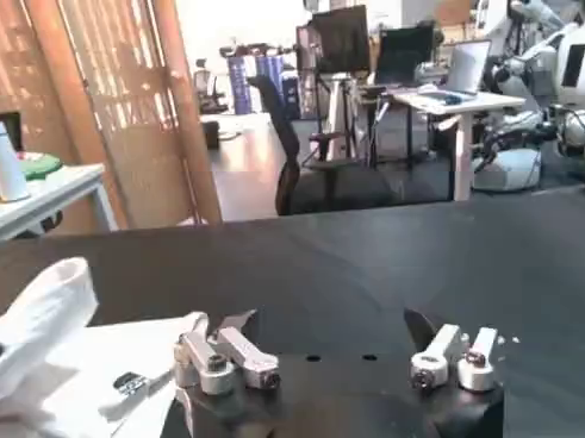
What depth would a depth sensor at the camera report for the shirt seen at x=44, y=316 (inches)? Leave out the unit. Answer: 12.8
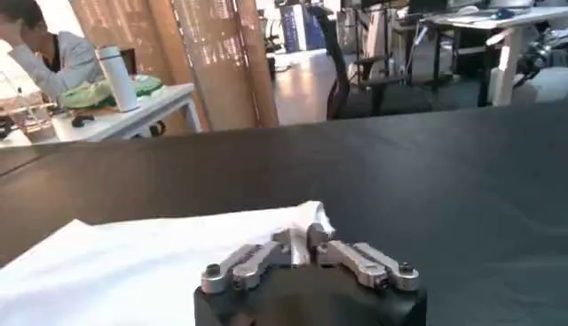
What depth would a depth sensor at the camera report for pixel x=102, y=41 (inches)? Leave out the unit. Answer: 83.8
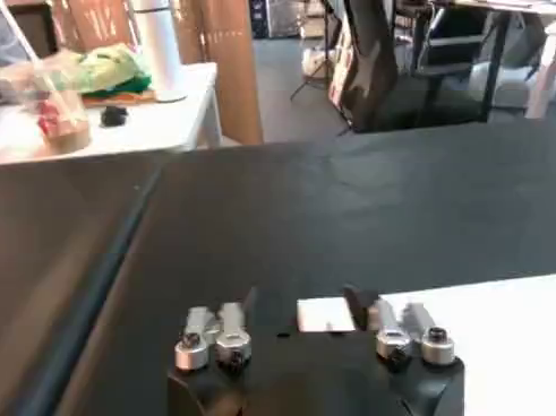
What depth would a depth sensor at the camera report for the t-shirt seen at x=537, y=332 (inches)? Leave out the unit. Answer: 9.1
